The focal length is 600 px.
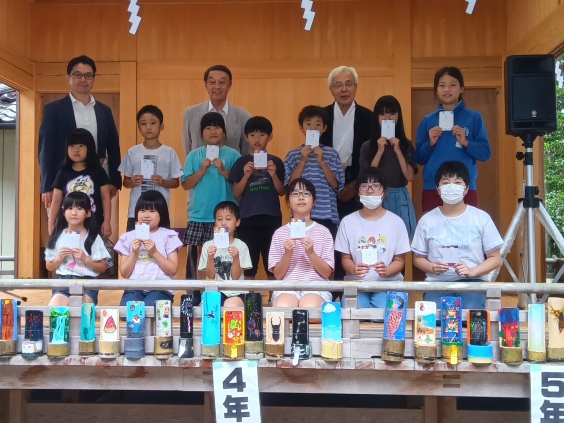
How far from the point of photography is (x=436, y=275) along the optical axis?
11.8ft

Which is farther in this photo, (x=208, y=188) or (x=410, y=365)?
(x=208, y=188)

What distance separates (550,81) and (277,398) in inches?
113

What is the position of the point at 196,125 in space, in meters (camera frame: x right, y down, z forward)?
(-0.70, -0.71, 4.91)

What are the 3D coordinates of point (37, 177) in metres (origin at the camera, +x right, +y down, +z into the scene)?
(-2.69, -0.37, 6.59)

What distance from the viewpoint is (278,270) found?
3621 millimetres

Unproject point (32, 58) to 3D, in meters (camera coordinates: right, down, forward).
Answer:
(-2.71, -1.66, 6.51)

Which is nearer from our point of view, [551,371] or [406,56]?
[551,371]

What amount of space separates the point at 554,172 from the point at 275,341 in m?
4.20

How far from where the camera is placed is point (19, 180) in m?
6.57

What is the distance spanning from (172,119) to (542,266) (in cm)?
403

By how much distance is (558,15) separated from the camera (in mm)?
4913

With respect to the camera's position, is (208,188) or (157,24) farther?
(157,24)

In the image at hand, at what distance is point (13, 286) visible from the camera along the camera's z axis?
2941 millimetres

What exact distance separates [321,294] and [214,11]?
3977mm

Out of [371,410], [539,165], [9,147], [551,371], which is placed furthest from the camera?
[9,147]

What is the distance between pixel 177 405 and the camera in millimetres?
3649

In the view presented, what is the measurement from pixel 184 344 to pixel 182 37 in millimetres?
4467

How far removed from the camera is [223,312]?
2779mm

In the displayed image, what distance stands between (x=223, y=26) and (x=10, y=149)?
3301 millimetres

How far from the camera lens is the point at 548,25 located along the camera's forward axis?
5139 millimetres

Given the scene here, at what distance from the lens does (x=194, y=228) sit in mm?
4390

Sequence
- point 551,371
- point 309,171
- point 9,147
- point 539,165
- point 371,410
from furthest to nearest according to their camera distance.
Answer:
point 9,147 > point 539,165 > point 309,171 > point 371,410 > point 551,371
